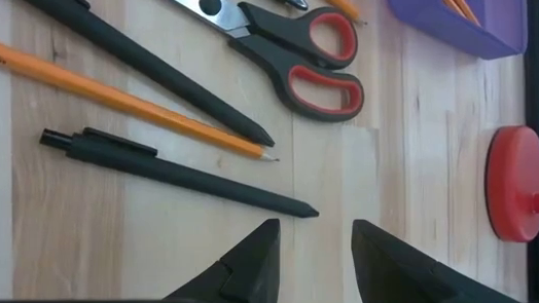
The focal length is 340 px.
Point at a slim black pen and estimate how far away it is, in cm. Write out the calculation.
Position in the image: (178, 173)
Edges: (42, 133), (307, 203)
Span in the image = √((307 − 42)² + (203 − 133)²) = 274 px
True span ≈ 13.5 cm
Depth = focal length × true span / span in the image = 340 × 13.5 / 274 = 16.8 cm
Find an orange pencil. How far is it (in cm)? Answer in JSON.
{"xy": [110, 90], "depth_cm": 13.7}
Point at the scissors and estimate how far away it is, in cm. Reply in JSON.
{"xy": [295, 59], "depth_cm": 19.4}
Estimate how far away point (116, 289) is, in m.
0.141
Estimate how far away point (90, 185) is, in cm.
13.5
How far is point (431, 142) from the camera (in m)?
0.312
